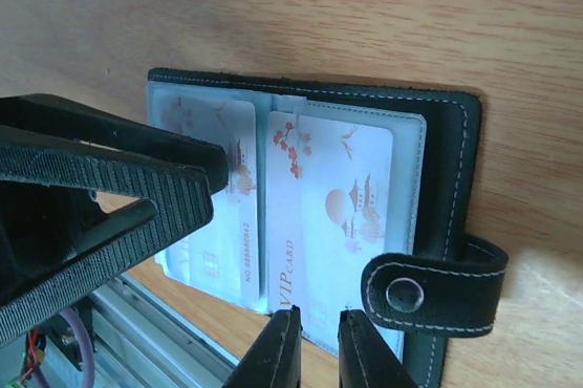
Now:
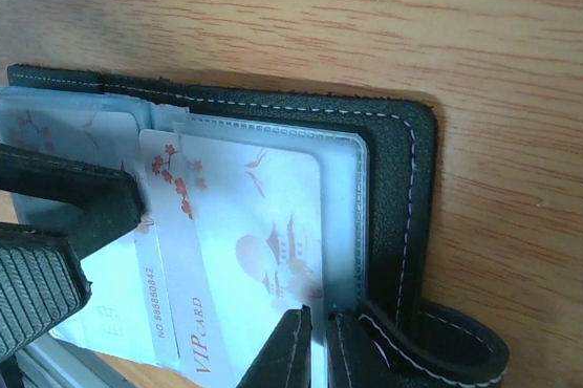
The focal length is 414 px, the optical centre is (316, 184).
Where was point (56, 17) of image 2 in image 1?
[198, 34]
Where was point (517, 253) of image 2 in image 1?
[532, 193]
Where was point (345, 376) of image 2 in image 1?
on the gripper
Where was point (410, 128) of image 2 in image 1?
[464, 110]
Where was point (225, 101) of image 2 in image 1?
[335, 92]
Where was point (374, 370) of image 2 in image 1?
on the gripper
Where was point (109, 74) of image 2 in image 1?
[237, 75]
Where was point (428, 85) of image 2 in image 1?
[476, 83]
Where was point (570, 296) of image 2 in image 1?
[567, 221]
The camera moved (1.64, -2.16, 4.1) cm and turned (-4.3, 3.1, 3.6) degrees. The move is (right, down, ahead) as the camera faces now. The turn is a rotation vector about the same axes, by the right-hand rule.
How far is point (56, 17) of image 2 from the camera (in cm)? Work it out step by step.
Match in image 1: (198, 34)
Lens distortion: small
Without the rotation = (198, 34) rotated by (4.3, -3.1, -3.6) degrees = (159, 4)
Parallax in x = 159 - 56 = 103 px
Pixels from centre = 159 - 316 = -157 px
Depth = (focal length × move right - pixels from centre × move ahead) / parallax = (414 × 1.64 - (-157) × 4.1) / 103 = (678.96 - (-643.7)) / 103 = 1322.66 / 103 = 12.8 cm
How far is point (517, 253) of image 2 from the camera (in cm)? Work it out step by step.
Match in image 1: (532, 193)
Lens distortion: small
Without the rotation = (532, 193) rotated by (4.3, -3.1, -3.6) degrees = (504, 150)
Parallax in y = 150 - 253 = -103 px
Pixels from centre = 150 - 184 = -34 px
Depth = (focal length × move down - pixels from centre × move ahead) / parallax = (414 × (-2.16) - (-34) × 4.1) / (-103) = (-894.24 - (-139.4)) / (-103) = -754.84 / (-103) = 7.3 cm
